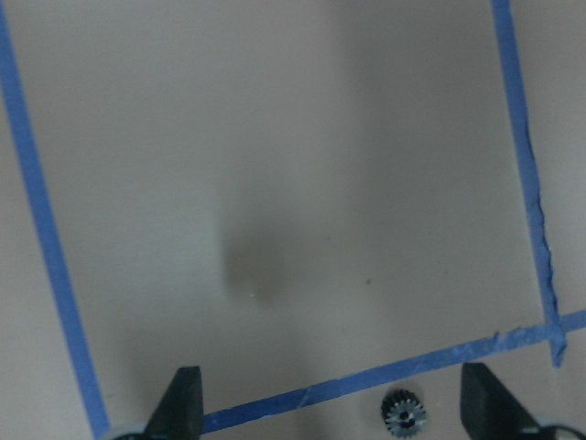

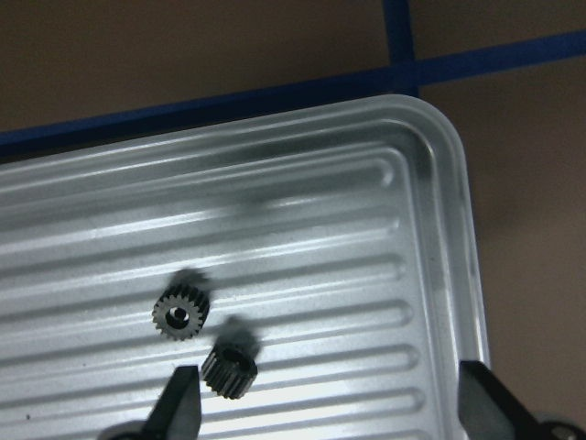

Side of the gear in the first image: right.
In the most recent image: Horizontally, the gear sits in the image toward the left.
